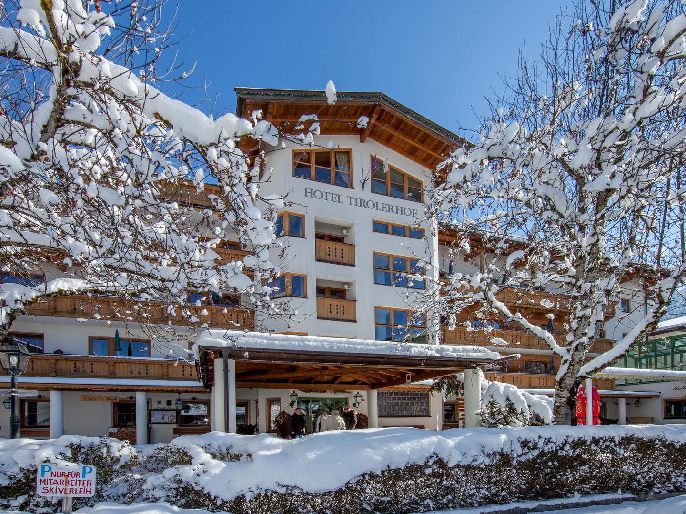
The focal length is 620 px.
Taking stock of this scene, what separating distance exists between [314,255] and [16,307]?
17589mm

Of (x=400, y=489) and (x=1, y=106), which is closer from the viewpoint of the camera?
(x=1, y=106)

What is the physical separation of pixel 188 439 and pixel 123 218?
4.45m

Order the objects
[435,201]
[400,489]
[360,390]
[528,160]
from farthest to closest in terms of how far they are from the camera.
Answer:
[360,390] → [435,201] → [528,160] → [400,489]

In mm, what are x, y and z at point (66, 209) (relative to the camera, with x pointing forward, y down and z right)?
(6870, -538, -3107)

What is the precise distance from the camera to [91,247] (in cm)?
810

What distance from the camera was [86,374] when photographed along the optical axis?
70.5ft

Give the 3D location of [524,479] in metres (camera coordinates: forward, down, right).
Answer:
(10.14, 3.66, 2.98)

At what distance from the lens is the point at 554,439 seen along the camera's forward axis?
10.5m

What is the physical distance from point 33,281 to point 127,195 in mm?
4458

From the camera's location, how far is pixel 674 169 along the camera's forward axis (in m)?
10.9

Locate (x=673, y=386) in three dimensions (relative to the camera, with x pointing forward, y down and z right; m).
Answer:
(32.67, 6.82, 17.44)

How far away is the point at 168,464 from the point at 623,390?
30.7 m

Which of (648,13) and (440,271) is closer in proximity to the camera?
(648,13)

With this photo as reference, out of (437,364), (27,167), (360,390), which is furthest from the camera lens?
(360,390)

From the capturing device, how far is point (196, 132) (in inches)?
228

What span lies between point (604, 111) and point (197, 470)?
950 centimetres

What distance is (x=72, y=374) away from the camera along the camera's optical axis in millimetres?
21206

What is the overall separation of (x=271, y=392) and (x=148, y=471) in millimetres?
15556

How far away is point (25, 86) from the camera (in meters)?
7.13

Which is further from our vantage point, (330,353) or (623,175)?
(330,353)

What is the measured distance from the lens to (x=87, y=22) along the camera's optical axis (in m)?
5.64

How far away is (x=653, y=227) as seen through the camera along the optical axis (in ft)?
37.2
